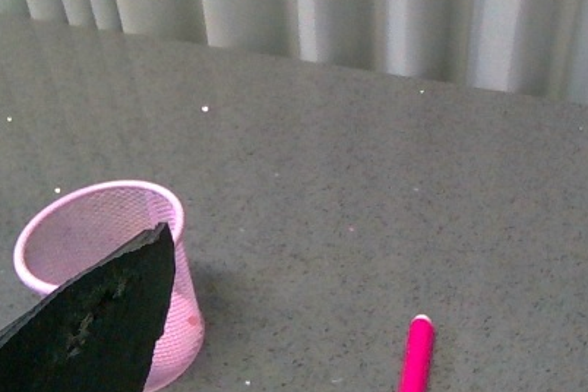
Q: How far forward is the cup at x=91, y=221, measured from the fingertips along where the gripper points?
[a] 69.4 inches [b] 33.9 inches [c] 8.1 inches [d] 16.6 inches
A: c
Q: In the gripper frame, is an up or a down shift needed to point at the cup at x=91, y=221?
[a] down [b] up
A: a
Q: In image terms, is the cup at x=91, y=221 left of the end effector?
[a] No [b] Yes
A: b
